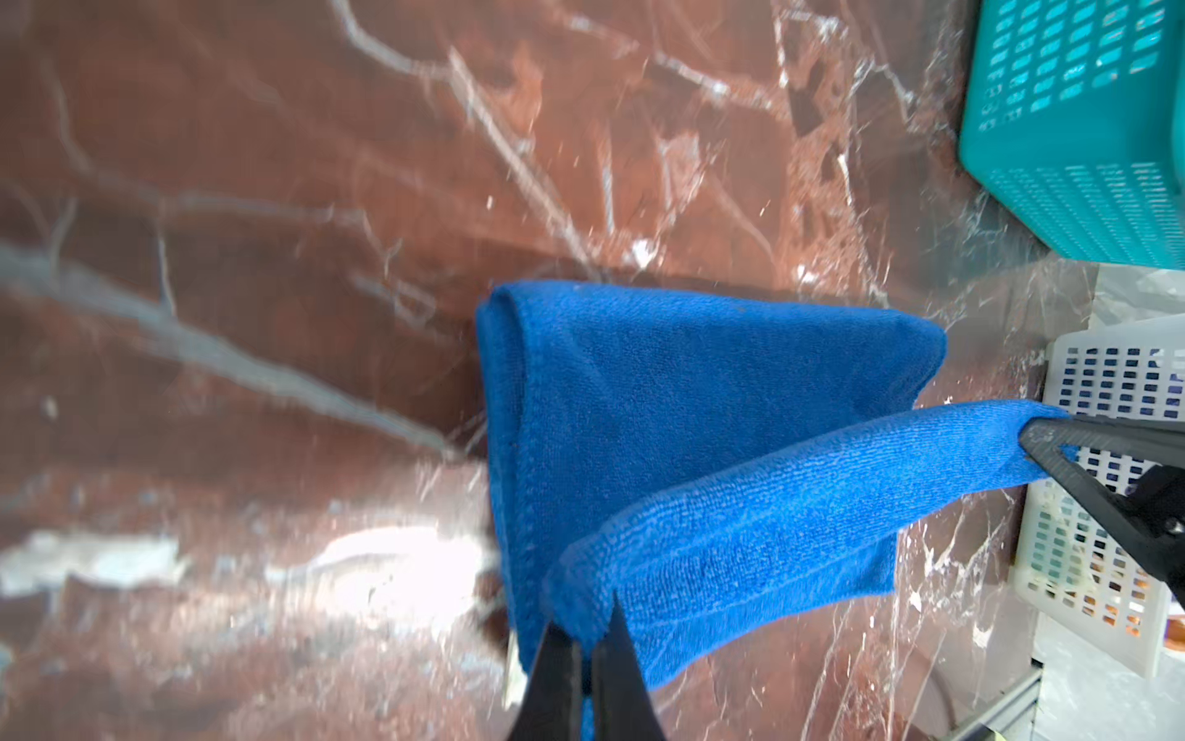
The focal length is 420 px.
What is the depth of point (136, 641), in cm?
10.6
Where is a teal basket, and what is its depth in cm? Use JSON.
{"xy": [1071, 145], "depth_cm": 25.2}
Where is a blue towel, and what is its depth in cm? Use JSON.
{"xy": [689, 412], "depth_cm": 17.6}
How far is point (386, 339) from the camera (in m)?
0.129
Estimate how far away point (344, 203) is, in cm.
12.0
